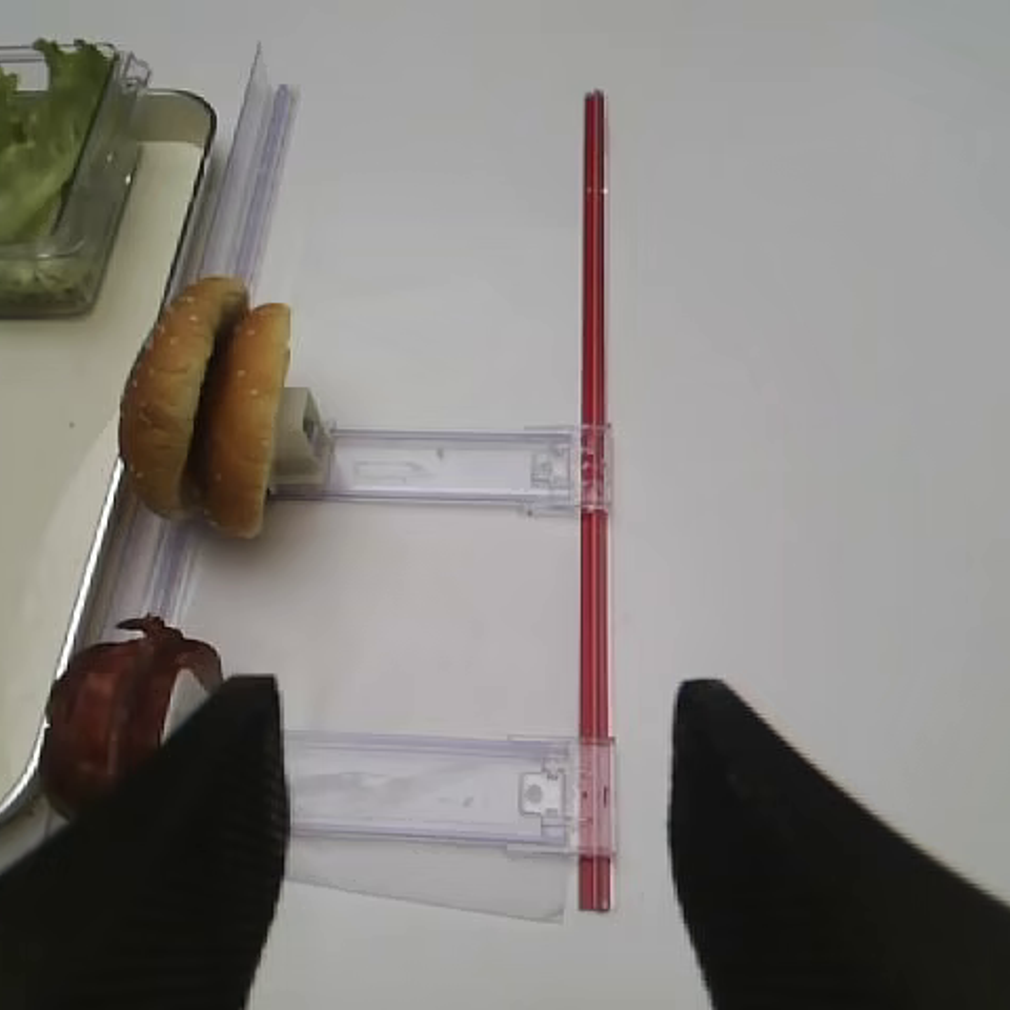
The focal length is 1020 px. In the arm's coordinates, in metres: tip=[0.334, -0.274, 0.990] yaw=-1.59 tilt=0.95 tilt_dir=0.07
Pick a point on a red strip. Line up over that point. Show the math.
Red strip: pixel (596, 867)
Going straight down, the gripper lands at: (557, 989)
Offset right in the picture ≈ 0.014 m
Offset up in the picture ≈ 0.035 m
Picture right, in the arm's axes = (cos(yaw), sin(yaw)) = (cos(-1.59), sin(-1.59)) = (-0.019, -1.000)
Picture up, in the arm's axes = (-sin(yaw), cos(yaw)) = (1.000, -0.019)
Move = offset right · picture right + offset up · picture up = 0.014 · (-0.019, -1.000) + 0.035 · (1.000, -0.019) = (0.035, -0.015) m
Goal = tip + move = (0.334, -0.274) + (0.035, -0.015) = (0.369, -0.289) m
Length of the move = √(0.035² + (-0.015)²) = 0.038 m
Already lined up (within 0.02 m)? 0.038 ≥ 0.02, so no
